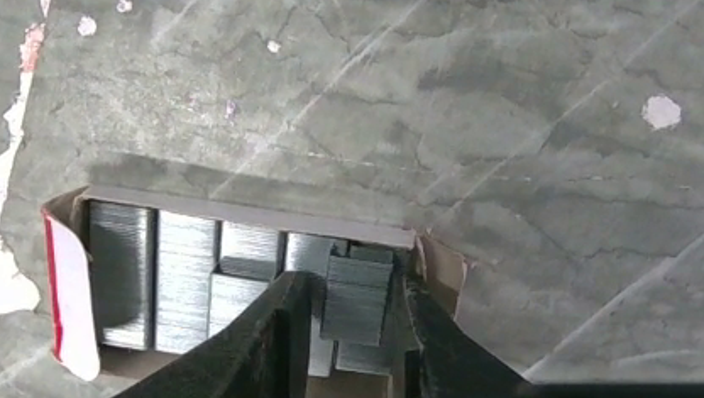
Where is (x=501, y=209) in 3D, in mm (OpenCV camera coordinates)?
(31, 2, 151)

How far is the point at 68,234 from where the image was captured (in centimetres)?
14.0

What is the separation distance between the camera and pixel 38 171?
6.12 inches

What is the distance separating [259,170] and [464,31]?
0.050m

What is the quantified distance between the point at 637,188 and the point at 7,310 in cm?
14.1

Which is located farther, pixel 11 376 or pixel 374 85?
pixel 11 376

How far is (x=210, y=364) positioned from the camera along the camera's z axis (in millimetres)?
96

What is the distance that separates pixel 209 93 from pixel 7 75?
0.132ft

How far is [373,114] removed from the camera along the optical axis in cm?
14.5

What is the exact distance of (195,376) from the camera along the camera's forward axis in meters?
0.093

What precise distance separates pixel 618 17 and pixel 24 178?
12.4cm

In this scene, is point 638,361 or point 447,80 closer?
point 447,80

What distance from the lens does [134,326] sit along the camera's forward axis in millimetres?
160

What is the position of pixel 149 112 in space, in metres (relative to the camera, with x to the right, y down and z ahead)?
(-0.040, -0.017, 0.149)

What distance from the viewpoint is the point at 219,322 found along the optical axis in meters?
0.156

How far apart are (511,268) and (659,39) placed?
2.15 inches

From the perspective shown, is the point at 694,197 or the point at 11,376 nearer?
the point at 694,197

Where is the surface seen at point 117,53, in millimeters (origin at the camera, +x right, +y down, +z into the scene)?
(-45, -28, 144)

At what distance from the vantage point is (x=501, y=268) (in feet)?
0.513

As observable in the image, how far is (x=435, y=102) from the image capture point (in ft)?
0.470
